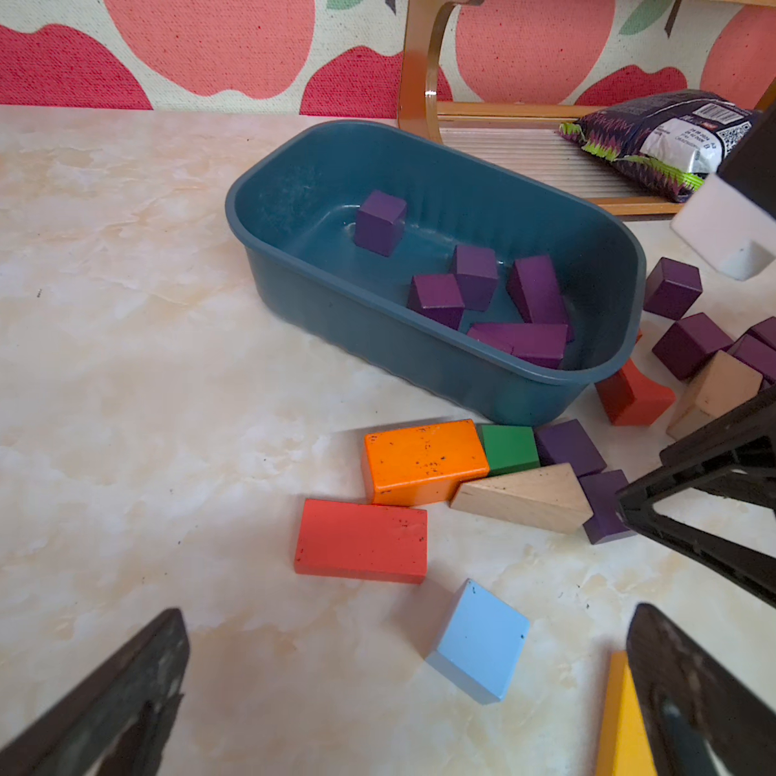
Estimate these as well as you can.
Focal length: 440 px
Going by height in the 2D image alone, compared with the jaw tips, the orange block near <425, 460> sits higher.
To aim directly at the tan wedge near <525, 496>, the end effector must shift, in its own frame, down.
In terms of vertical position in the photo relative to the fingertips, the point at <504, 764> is further down.
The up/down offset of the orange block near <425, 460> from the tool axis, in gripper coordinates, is 4.0 cm down.
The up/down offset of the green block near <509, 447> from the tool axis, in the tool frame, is 5.1 cm down.
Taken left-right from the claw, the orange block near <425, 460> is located 1.1 cm to the right.
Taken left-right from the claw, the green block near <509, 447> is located 5.8 cm to the right.
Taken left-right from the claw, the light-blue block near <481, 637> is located 3.1 cm to the right.
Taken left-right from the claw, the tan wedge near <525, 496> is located 5.8 cm to the right.
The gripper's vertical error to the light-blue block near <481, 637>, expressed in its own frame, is 7.4 cm down.
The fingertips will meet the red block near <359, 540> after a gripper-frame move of 2.0 cm to the left, 6.4 cm down and 8.4 cm forward.
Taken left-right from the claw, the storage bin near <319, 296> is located 4.6 cm to the left.
